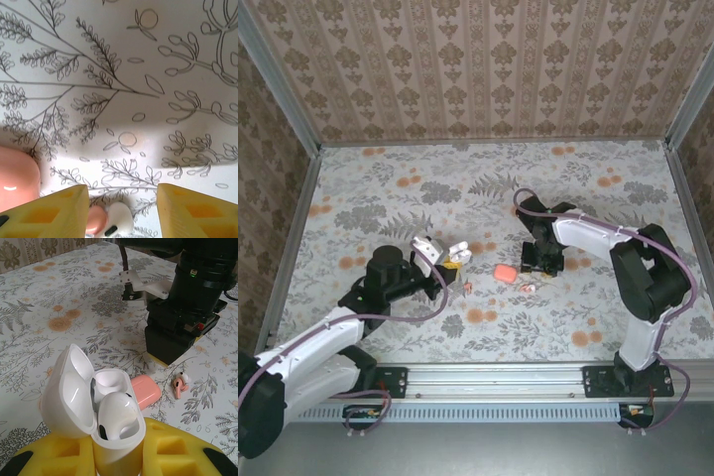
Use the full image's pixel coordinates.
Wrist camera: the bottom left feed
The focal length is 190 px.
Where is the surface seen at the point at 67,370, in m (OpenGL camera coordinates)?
(-0.020, -0.005, -0.075)

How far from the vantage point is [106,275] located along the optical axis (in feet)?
1.775

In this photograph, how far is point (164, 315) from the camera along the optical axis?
0.220m

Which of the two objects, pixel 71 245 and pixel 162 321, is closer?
pixel 162 321

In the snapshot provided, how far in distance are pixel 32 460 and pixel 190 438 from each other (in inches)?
2.16

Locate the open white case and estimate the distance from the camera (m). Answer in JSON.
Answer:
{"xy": [70, 396], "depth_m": 0.067}

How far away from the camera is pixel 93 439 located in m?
0.069

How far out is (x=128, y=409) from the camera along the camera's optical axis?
0.073 metres

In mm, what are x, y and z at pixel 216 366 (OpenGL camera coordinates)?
(167, -16, -332)

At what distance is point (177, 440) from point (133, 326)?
330 millimetres

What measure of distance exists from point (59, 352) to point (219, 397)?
259mm

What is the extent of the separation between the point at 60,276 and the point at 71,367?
19.89 inches

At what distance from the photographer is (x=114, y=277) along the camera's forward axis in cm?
53.3

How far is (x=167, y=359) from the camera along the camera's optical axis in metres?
0.254

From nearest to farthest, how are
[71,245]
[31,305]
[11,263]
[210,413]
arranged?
[210,413], [31,305], [11,263], [71,245]

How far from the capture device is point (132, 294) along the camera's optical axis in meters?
0.268

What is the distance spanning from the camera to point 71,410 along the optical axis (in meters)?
0.065

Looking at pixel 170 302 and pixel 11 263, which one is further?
pixel 11 263
